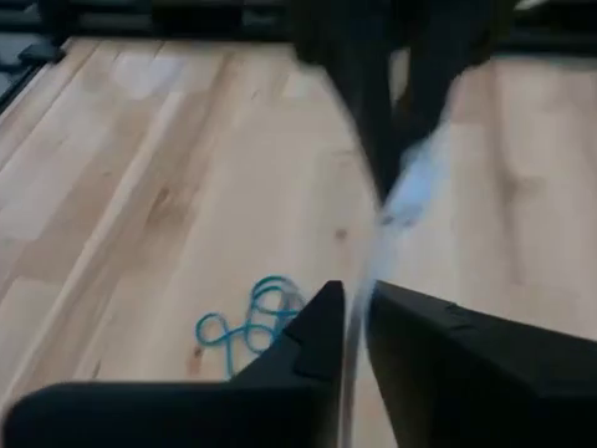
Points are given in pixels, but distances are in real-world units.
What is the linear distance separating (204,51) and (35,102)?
203 mm

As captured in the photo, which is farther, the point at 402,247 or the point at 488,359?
the point at 402,247

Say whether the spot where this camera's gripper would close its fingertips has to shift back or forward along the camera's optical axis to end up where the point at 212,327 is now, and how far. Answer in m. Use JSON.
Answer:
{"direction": "forward", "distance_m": 0.187}

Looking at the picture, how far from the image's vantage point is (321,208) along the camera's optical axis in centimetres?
34.9

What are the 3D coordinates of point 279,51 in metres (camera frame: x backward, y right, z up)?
(-0.488, -0.023, 0.209)

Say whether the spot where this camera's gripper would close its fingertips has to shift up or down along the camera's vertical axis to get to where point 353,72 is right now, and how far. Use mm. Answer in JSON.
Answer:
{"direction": "up", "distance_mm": 61}

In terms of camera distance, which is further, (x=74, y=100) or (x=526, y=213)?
(x=74, y=100)

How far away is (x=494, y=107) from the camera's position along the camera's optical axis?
0.403m

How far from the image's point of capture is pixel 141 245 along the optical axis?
1.126 feet

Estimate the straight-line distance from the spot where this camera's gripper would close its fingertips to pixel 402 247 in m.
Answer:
0.222

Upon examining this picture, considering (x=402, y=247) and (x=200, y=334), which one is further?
(x=402, y=247)

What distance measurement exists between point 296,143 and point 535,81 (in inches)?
10.52

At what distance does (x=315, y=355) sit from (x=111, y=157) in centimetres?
40.3

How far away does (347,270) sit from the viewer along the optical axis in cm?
31.2

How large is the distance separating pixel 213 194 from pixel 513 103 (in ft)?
1.032

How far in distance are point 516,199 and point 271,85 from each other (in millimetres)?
280

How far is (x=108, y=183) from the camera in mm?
387

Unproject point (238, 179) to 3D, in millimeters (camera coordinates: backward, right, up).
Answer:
(-376, -56, 41)

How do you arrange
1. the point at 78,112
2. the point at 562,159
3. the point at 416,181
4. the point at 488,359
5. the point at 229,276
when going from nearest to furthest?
the point at 488,359 < the point at 416,181 < the point at 229,276 < the point at 562,159 < the point at 78,112

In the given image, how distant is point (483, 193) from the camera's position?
34.3 centimetres

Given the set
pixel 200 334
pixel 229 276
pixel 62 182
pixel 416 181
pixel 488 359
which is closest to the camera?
pixel 488 359

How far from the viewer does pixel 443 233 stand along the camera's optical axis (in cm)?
32.3

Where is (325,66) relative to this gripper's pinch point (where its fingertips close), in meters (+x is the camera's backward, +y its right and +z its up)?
(-0.041, -0.004, 0.078)

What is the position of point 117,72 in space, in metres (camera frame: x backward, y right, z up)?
(-0.491, -0.218, 0.182)

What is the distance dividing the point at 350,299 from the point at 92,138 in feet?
1.048

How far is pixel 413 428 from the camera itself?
7.0cm

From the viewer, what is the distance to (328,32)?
134 millimetres
